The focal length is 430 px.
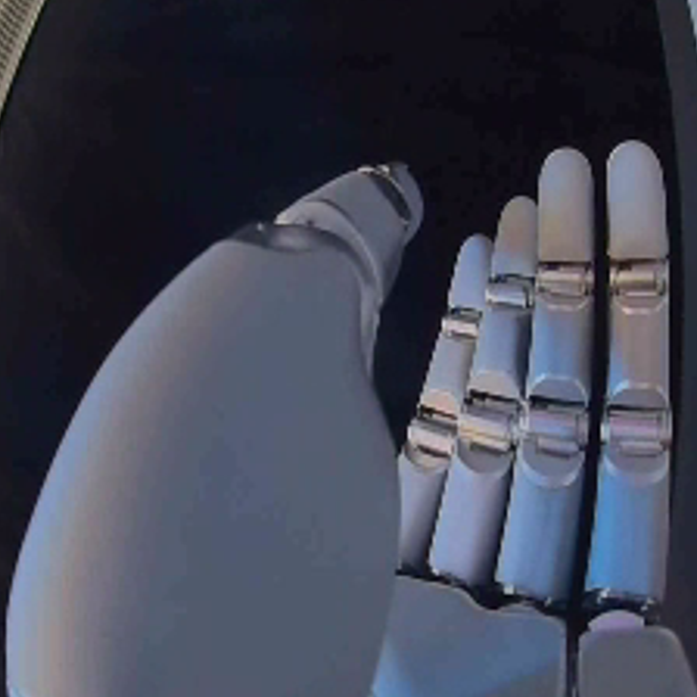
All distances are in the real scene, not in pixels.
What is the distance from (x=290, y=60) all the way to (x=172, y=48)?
303mm

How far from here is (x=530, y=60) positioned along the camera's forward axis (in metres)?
0.523

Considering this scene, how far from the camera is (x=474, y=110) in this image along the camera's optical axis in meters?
0.546

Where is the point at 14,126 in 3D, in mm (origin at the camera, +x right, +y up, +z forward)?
(-995, 520, 954)

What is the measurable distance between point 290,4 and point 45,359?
0.779 meters

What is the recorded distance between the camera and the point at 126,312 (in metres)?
0.720

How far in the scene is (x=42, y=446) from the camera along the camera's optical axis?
779 millimetres

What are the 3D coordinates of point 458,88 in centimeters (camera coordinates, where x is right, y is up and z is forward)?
(16.0, 29.9, 55.6)

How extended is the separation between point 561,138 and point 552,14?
17.5 centimetres

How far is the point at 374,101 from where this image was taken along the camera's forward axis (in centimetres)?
59.6

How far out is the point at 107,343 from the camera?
732mm

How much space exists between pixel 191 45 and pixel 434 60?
491 mm

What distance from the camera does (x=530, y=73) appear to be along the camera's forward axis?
0.522 meters

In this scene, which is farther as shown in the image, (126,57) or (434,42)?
(126,57)

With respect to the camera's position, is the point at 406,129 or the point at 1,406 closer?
the point at 406,129

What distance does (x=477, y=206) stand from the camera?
536 millimetres

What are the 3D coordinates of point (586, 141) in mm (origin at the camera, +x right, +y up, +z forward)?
(322, 221, 493)

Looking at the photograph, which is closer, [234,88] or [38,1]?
[234,88]

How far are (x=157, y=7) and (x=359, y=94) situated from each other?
1.875 feet

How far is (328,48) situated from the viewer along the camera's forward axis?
0.629 meters

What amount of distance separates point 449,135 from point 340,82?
0.192 metres
